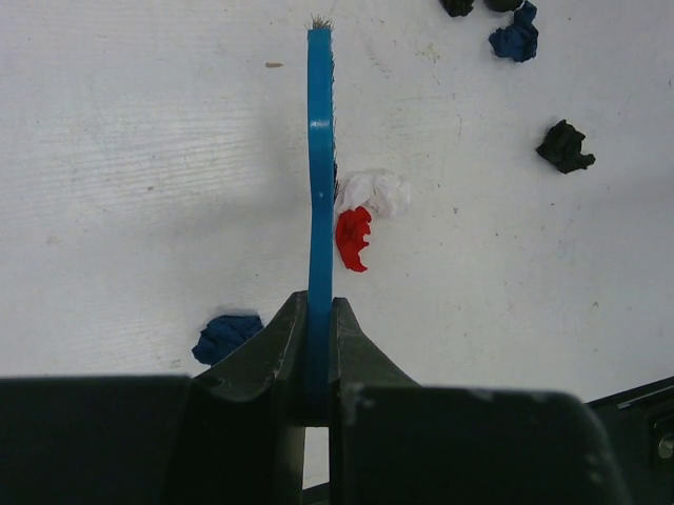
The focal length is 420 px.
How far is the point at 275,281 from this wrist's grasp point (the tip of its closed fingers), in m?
0.176

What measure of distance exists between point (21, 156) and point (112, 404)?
30.3 cm

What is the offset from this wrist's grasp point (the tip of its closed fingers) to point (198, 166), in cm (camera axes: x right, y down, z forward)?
(-9.1, -8.1, 14.3)

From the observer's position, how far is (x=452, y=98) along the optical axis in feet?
1.102

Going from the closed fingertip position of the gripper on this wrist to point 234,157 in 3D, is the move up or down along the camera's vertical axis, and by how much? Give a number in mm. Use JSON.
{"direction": "up", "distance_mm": 89}

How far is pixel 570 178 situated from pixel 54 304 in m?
0.434

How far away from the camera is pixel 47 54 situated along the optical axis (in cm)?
25.8

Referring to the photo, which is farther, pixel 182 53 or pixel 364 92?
pixel 364 92

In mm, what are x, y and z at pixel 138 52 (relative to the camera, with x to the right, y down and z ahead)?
(-130, -136, 271)

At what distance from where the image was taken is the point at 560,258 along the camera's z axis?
15.36 inches

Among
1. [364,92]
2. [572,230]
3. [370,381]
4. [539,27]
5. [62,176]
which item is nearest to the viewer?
[370,381]

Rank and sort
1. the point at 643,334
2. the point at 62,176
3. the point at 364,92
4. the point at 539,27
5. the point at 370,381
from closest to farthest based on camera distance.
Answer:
1. the point at 370,381
2. the point at 62,176
3. the point at 364,92
4. the point at 539,27
5. the point at 643,334

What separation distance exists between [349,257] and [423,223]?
7.4 cm

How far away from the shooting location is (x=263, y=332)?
0.106 metres

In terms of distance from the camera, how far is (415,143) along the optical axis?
333 mm

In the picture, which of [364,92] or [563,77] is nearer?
[364,92]

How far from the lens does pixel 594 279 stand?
406mm

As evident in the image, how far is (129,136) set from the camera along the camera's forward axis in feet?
0.911

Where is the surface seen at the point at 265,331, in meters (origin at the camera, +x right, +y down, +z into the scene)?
(-0.018, 0.019, 0.107)

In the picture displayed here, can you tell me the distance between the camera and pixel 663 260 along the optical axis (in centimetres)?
42.7

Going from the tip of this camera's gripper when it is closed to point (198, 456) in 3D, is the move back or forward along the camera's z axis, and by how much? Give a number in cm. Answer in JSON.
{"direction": "back", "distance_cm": 10.4}

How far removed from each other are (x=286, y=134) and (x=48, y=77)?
0.155m

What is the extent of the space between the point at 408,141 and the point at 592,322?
0.882 feet

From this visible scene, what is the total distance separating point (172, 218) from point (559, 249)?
13.45 inches

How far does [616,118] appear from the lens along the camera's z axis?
0.383 meters

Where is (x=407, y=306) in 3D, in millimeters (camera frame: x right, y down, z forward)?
(62, 42, 354)

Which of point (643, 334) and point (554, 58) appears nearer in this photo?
point (554, 58)
